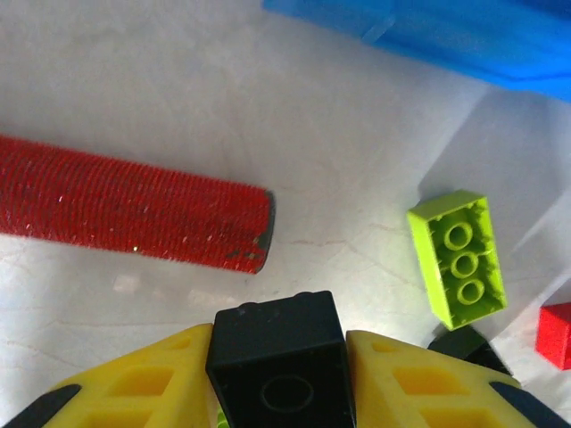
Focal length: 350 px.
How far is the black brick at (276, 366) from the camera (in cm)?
7.9
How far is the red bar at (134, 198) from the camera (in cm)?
14.0
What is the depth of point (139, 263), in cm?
17.3
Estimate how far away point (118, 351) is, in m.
0.183
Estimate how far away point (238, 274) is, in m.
0.181
